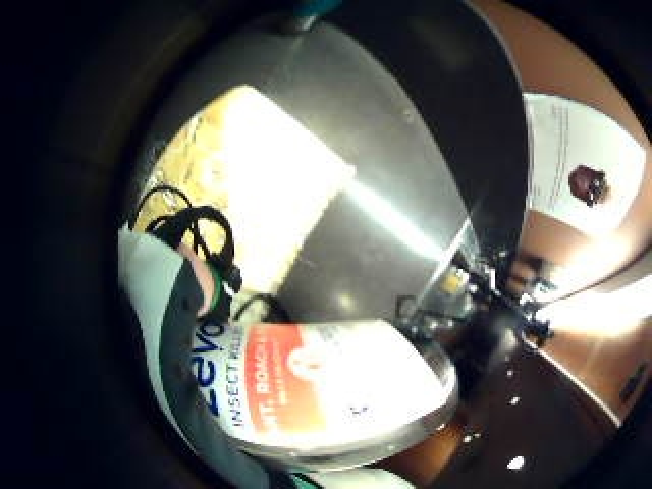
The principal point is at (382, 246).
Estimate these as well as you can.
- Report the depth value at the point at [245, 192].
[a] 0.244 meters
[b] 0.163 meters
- [b] 0.163 meters
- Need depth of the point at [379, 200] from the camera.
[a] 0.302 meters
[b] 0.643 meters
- [a] 0.302 meters
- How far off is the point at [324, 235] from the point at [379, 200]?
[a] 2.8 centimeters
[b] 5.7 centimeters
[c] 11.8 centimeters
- [c] 11.8 centimeters
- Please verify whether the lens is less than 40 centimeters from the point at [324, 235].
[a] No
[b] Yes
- [b] Yes
